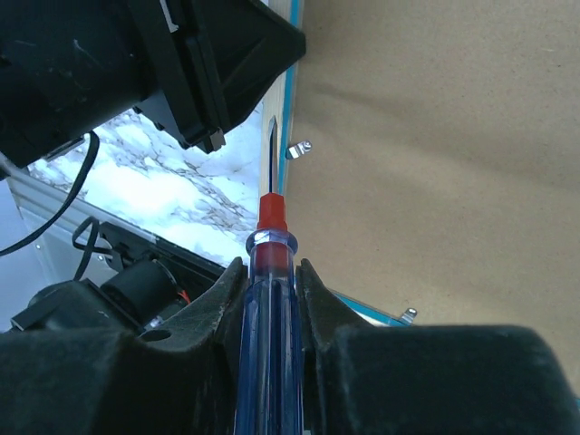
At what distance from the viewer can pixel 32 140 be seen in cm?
11.5

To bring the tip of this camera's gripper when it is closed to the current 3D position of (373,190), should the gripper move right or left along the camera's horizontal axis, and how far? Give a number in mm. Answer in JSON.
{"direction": "right", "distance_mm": 58}

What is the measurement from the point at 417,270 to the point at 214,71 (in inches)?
7.09

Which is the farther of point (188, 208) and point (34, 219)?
point (34, 219)

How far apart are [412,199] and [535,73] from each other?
3.48 inches

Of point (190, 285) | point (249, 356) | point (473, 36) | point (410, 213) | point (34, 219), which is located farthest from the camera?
point (34, 219)

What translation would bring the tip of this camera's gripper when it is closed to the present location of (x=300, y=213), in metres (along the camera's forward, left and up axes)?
(0.120, -0.011, 0.025)

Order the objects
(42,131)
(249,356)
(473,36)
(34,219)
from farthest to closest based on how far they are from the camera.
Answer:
(34,219) → (473,36) → (42,131) → (249,356)

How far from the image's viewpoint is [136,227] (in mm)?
403

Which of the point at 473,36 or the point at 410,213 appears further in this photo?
the point at 410,213

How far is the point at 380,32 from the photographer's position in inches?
7.32

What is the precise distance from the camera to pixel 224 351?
6.4 centimetres

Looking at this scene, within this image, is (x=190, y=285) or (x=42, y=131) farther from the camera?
(x=190, y=285)

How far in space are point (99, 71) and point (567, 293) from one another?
25.5 cm

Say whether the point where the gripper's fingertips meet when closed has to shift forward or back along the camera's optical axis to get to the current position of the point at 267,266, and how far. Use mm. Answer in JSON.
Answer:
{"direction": "back", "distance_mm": 24}

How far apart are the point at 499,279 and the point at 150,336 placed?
0.704 ft

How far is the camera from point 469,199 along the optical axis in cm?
20.4

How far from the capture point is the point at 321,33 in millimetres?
201

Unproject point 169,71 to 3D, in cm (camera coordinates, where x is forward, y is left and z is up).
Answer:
(12.7, 4.4, 5.4)

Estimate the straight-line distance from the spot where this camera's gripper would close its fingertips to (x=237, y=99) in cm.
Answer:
9.0

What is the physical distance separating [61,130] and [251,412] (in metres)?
0.109

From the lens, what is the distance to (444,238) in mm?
223

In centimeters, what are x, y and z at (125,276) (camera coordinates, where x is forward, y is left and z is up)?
(36.4, 17.3, -5.8)

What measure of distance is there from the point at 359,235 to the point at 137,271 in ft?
0.807

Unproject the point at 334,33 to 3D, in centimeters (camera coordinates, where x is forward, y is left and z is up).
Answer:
(19.7, -2.3, 10.4)

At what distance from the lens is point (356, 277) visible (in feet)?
0.890

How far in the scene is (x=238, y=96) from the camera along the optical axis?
0.595 ft
